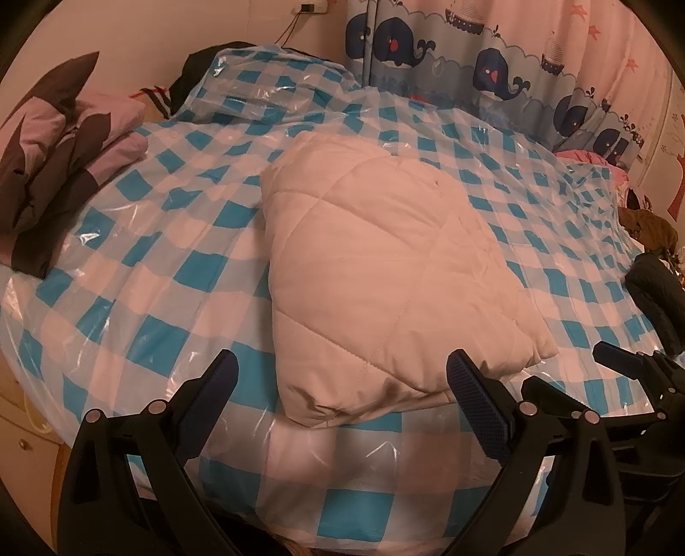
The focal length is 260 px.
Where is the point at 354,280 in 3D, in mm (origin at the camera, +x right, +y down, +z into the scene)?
(9, 1, 164)

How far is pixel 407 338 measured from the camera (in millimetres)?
150

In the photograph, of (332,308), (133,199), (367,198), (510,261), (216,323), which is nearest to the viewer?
(332,308)

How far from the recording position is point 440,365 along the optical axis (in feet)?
0.493

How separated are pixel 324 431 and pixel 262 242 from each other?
9.32 inches

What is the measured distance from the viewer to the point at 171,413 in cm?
6.3

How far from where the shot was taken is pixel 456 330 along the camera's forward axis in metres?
0.157

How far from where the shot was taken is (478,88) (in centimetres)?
71.3

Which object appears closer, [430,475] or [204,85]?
[430,475]

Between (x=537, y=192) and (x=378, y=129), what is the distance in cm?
50.1

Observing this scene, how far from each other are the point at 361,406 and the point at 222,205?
0.351 meters

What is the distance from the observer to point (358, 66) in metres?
0.765

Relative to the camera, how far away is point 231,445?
0.170 m

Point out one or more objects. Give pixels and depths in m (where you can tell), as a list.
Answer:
- cream quilted garment [385, 265]: 0.175 m
- glossy blue-and-white checked plastic sheet [171, 240]: 0.299 m
- whale-printed curtain [492, 73]

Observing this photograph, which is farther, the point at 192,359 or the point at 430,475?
the point at 192,359

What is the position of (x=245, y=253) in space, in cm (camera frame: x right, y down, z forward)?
(-11.7, -3.1, 31.2)

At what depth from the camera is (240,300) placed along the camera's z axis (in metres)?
0.266

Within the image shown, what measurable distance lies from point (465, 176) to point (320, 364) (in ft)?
2.065
